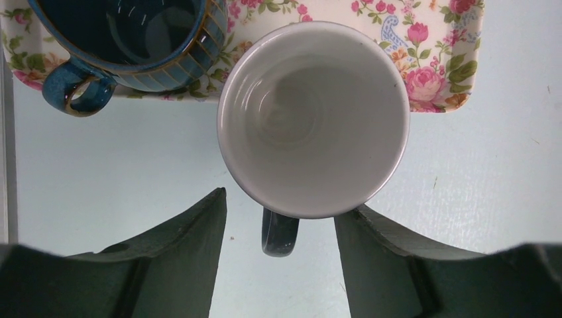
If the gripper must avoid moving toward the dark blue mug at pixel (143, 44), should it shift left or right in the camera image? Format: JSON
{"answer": "right"}
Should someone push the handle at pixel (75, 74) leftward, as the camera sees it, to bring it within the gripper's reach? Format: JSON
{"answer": "no"}
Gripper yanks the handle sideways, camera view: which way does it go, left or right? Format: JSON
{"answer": "right"}
